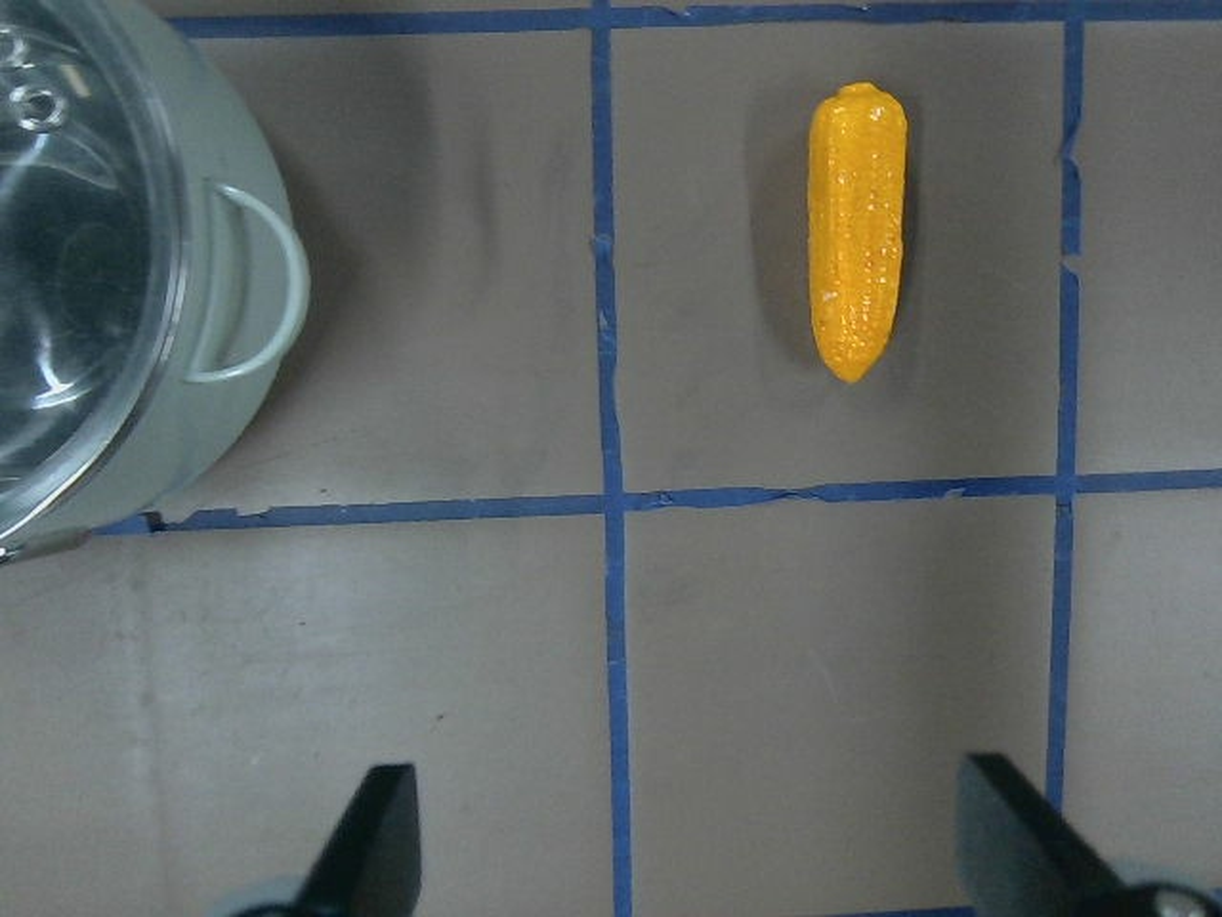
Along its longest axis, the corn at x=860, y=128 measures 5.4 inches.
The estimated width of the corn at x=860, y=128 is 1.6 inches.
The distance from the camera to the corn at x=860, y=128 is 15.7 inches.
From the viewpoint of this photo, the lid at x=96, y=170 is 15.3 inches away.
